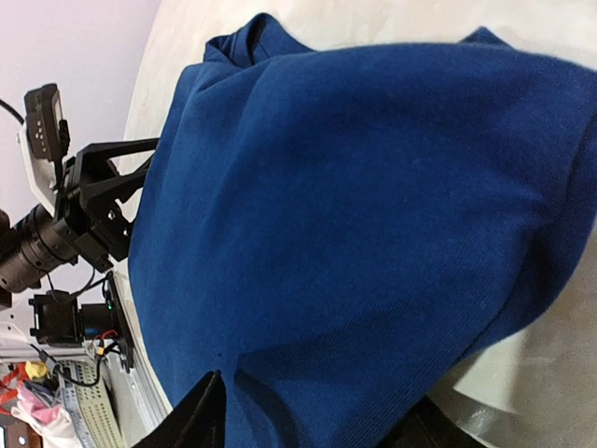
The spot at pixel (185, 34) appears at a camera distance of 0.290 metres.
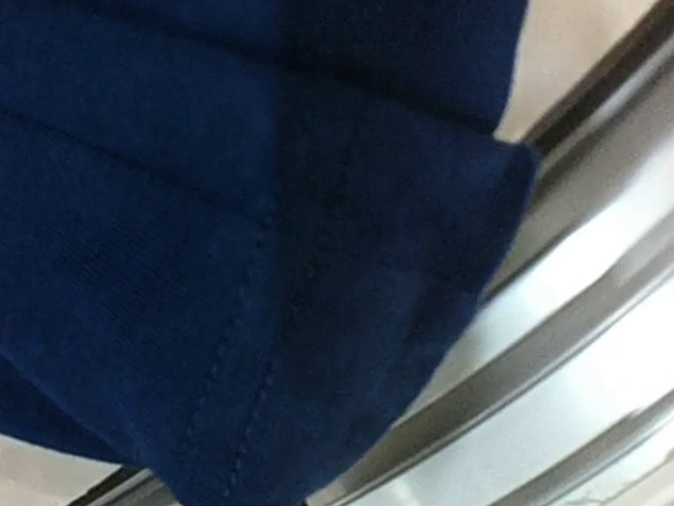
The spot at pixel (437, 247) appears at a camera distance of 0.070 metres.
